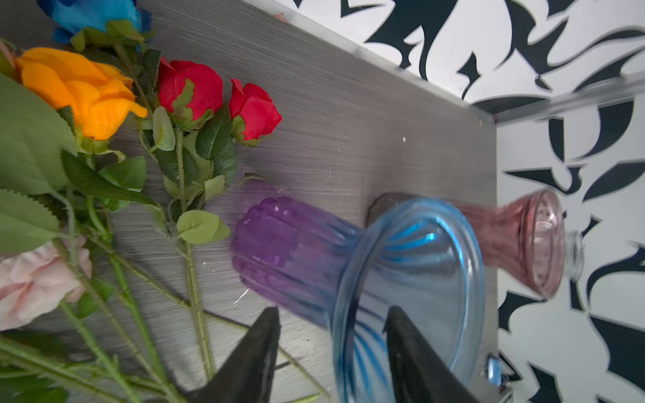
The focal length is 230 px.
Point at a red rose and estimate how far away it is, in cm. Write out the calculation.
Position in the image: (252, 105)
Opposite edges: (231, 118), (269, 96)
Apparent span = sqrt((269 - 231)**2 + (118 - 96)**2) = 44 px
Real span ~ 4.4 cm
Distance from the camera = focal length * real span / apparent span = 230 * 4.4 / 44 = 23.0 cm
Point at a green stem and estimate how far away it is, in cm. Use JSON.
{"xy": [106, 361], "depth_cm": 19.3}
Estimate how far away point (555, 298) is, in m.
0.578
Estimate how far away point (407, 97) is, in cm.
44.3
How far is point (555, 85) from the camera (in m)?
0.524
